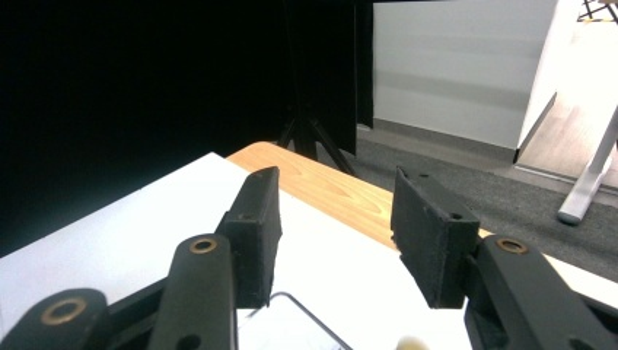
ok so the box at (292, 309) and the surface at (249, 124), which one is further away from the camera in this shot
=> The surface at (249, 124).
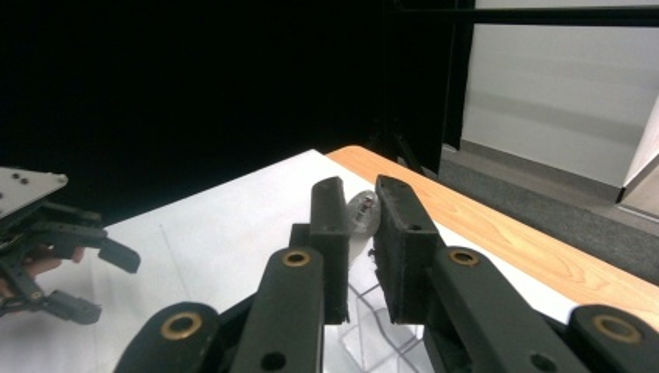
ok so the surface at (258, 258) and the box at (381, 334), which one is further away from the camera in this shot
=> The surface at (258, 258).
